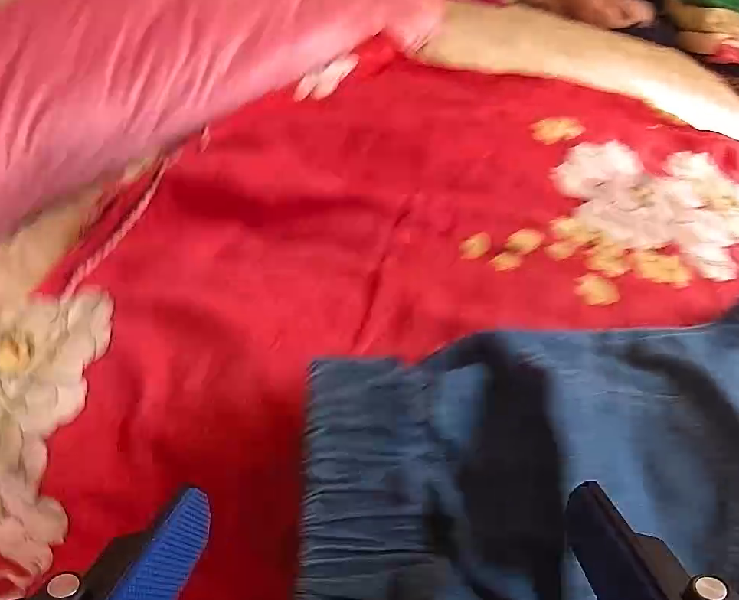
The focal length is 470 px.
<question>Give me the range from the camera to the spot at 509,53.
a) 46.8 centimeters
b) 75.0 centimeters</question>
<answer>b</answer>
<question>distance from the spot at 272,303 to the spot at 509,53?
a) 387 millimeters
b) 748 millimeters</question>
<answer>b</answer>
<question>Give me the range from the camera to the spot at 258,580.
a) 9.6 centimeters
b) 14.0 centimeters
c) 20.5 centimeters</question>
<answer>b</answer>
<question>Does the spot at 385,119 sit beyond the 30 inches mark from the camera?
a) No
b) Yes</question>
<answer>a</answer>
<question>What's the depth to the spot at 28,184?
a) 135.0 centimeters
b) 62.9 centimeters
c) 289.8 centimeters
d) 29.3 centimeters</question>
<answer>d</answer>
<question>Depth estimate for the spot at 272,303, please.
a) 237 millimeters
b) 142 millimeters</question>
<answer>a</answer>
